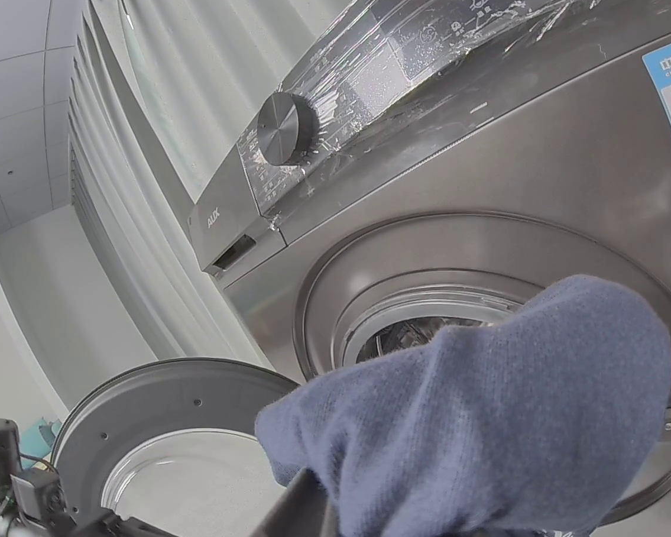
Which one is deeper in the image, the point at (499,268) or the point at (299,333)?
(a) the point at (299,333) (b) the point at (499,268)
(a)
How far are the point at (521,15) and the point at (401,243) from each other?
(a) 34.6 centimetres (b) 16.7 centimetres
(b)
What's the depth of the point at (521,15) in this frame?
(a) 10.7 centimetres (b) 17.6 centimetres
(a)
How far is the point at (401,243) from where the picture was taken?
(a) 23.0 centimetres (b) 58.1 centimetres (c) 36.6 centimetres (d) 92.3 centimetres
(a)
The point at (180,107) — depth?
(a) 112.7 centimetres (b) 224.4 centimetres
(a)
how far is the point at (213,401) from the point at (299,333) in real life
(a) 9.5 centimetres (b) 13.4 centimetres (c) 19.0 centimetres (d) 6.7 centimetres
(b)
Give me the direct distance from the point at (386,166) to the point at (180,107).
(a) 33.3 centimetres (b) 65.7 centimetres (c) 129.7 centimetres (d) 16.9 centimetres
(c)
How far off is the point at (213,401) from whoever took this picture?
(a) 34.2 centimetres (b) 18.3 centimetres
(a)
